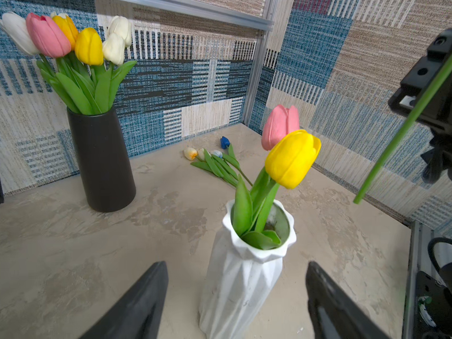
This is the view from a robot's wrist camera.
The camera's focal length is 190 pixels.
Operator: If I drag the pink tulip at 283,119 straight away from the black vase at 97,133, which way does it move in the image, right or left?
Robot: right
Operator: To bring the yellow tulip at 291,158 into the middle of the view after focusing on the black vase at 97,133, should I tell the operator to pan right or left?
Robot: right
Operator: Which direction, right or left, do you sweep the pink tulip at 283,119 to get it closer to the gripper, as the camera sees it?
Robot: left
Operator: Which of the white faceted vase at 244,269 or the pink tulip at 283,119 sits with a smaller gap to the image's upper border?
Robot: the pink tulip
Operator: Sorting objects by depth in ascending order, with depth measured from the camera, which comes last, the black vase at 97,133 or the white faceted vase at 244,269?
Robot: the black vase
